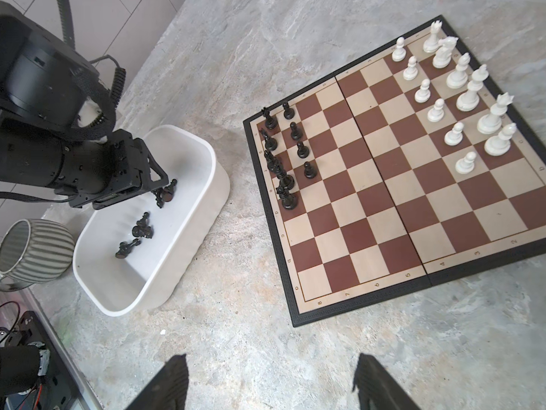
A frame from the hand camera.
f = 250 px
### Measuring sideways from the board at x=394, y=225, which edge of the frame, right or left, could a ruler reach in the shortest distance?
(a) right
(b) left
(a)

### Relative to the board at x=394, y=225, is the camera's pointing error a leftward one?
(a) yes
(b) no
(a)

